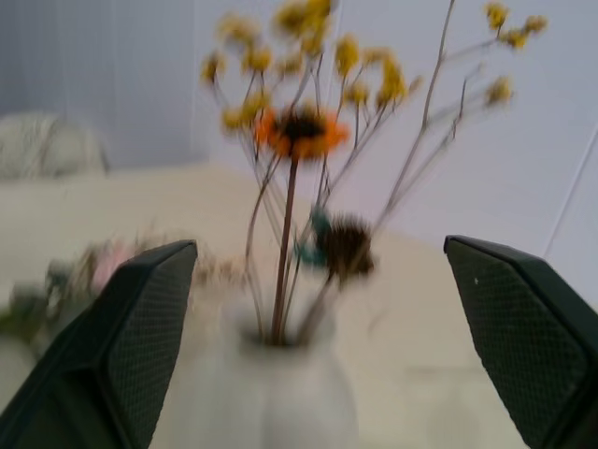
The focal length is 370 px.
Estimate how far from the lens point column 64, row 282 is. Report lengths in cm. about 28.1 cm
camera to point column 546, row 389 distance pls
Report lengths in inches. about 2.6 in
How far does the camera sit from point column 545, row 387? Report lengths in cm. about 6.5 cm
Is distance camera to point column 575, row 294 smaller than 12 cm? yep
